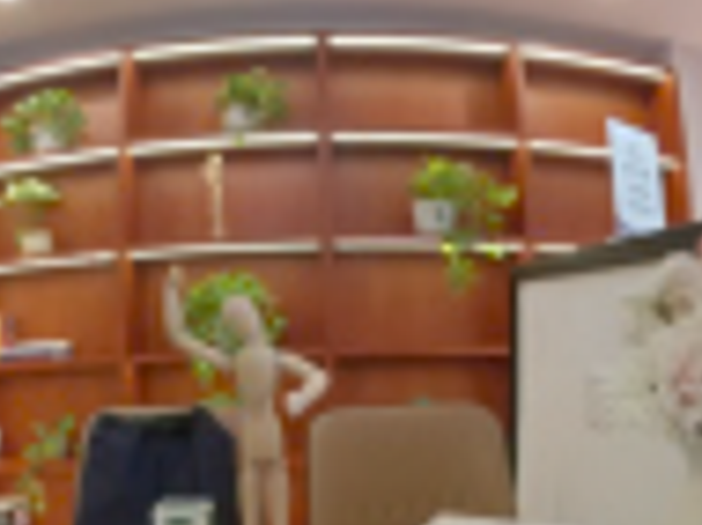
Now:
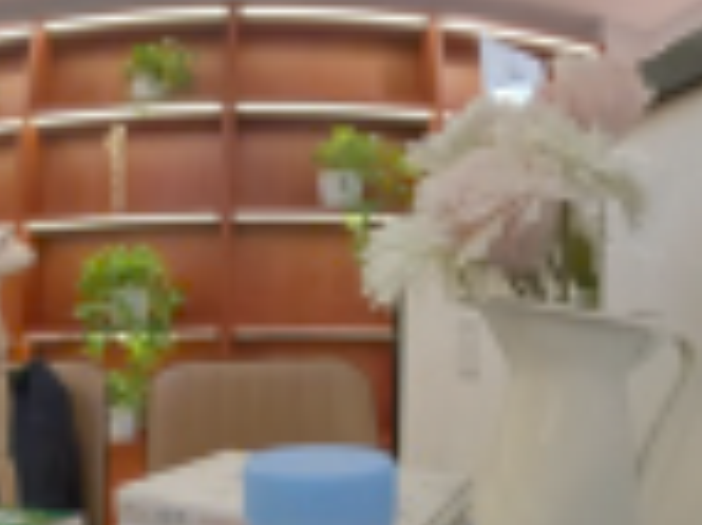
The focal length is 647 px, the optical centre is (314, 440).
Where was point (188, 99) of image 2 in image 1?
[284, 129]
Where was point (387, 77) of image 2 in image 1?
[471, 104]
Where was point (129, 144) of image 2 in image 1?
[226, 172]
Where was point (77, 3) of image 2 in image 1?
[164, 32]
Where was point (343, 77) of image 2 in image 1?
[429, 105]
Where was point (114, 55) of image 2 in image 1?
[204, 83]
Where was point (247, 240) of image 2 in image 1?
[347, 267]
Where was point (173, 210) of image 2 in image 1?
[275, 239]
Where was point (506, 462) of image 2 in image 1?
out of view
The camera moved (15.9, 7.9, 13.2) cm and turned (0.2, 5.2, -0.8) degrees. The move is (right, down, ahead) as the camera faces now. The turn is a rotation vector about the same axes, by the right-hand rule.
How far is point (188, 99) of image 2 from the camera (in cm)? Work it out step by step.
In image 1: (284, 129)
Lens distortion: too large to triangulate
Depth: about 220.8 cm
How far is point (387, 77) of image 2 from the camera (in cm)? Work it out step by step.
In image 1: (471, 104)
Lens distortion: too large to triangulate
Depth: about 229.6 cm
